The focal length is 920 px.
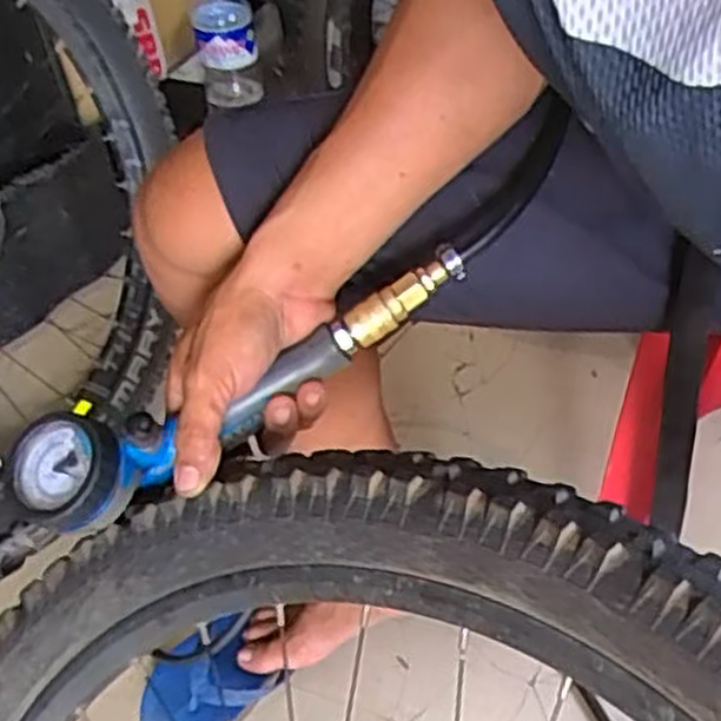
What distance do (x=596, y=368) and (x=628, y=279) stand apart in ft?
2.01

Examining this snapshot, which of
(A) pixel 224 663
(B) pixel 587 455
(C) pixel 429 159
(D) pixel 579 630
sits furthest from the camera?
(B) pixel 587 455

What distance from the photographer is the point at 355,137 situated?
50.3 centimetres

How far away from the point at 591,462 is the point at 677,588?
28.72 inches

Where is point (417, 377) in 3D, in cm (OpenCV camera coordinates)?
(7.2, 2.2, 114.6)

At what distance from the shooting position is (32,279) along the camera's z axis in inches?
48.05

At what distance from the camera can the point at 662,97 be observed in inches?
11.09

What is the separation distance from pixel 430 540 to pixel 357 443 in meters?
0.29

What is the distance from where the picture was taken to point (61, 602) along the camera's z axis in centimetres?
52.5

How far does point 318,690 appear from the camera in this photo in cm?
88.3

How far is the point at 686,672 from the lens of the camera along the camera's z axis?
0.35 meters

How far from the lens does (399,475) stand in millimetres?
431

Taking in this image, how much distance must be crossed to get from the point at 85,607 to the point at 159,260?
0.697 ft

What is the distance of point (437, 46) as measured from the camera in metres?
0.49

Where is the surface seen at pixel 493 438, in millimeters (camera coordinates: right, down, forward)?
(160, 95, 1102)

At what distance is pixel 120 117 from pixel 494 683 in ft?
2.41

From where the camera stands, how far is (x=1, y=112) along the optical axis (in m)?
1.14

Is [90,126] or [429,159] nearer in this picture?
[429,159]

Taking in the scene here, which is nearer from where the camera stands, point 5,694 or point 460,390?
point 5,694

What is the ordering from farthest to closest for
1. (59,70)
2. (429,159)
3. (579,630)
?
(59,70)
(429,159)
(579,630)

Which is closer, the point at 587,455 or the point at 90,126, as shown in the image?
the point at 587,455

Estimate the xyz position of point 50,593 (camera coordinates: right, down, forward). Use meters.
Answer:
(-0.180, 0.136, 0.541)

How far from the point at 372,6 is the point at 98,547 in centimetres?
109.5
